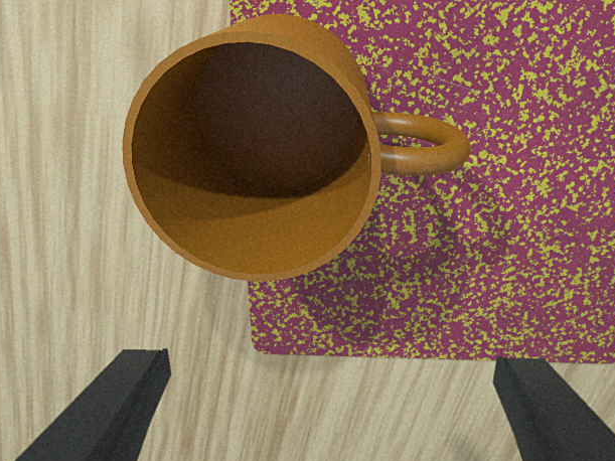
In terms of distance from the camera, does the spot at (0,30) exceed the spot at (442,286)? Return a boolean. -> false
Depth check: which is nearer the camera, the spot at (157,197) or the spot at (92,52)? -> the spot at (157,197)
Give me the range from the camera to the mug seen at (268,149). -> 10.2 in
At what distance from the camera does the spot at (132,226) appear? -> 11.4 in
What's the z-distance of the spot at (378,287) from the camera? -> 11.6 in
What's the depth to the spot at (295,14)? -> 9.3 in
Can you estimate how far the mug seen at (268,149) is from the spot at (92,52)? -> 3.7 in
